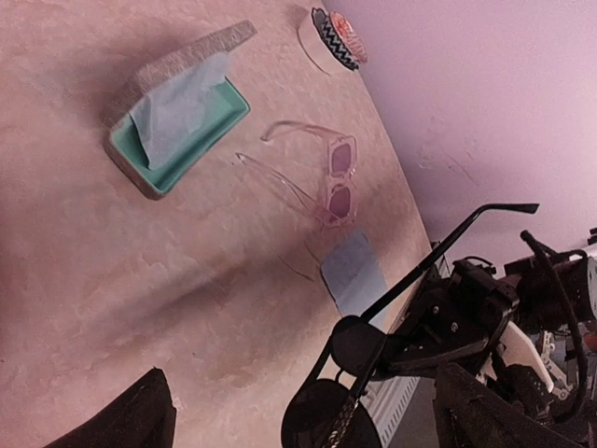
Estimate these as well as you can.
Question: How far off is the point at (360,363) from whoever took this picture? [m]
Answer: 0.192 meters

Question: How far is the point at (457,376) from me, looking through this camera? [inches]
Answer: 3.2 inches

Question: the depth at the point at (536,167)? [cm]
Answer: 60.0 centimeters

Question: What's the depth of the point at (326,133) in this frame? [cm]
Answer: 48.3 centimeters

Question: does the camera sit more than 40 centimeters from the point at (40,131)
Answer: no

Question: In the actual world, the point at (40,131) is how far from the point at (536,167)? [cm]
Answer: 83.5 centimeters

